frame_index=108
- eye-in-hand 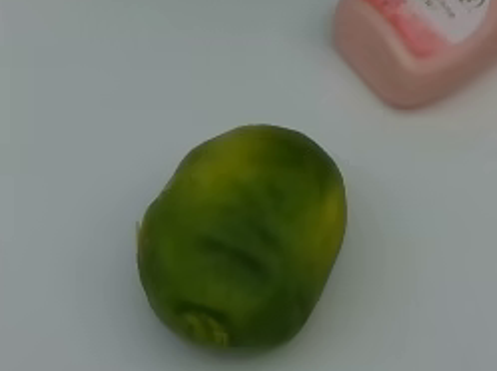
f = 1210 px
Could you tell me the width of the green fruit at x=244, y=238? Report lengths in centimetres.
5.9 centimetres
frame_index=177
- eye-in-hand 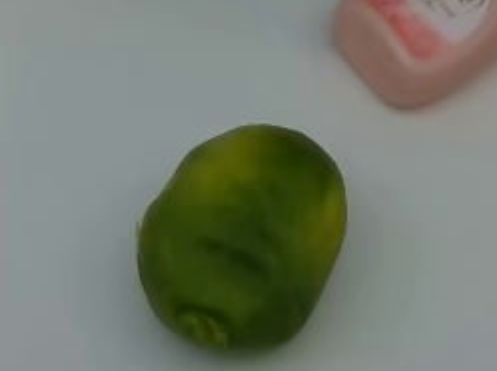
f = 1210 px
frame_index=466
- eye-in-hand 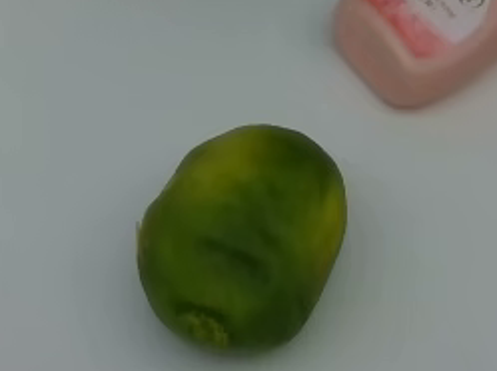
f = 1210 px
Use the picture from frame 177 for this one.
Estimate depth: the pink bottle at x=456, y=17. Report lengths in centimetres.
43.5 centimetres
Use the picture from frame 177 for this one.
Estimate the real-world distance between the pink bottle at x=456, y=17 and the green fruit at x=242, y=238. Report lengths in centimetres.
13.3 centimetres
